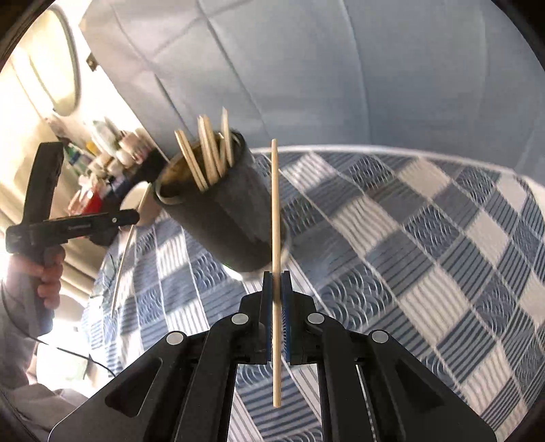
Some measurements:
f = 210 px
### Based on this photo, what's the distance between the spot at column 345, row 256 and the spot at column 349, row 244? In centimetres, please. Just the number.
1.8

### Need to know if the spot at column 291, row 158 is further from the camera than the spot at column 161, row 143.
no

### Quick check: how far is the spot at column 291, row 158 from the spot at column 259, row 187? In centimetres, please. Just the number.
22.4

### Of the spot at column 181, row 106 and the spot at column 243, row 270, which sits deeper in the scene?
spot at column 181, row 106

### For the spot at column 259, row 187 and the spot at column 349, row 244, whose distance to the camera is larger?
spot at column 349, row 244

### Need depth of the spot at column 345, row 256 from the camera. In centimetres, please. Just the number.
25.1

